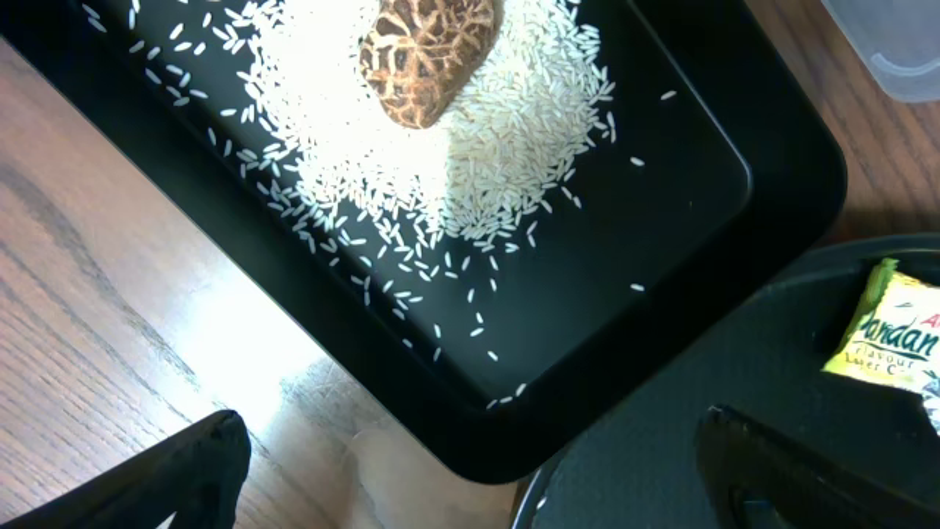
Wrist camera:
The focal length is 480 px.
<question>Which side of the image, left or right, is farther from the small yellow wrapper at (889,347)?</question>
<answer>Left</answer>
<question>Which side edge of the image, left or right, would the shallow black tray at (693,225) reach if pushed sideways along the longest route out?</question>
<answer>Left</answer>
<question>If a wipe transition reveals the image starting from the left edge, is the gripper revealed before or after the small yellow wrapper at (889,347)?</question>
<answer>Before</answer>
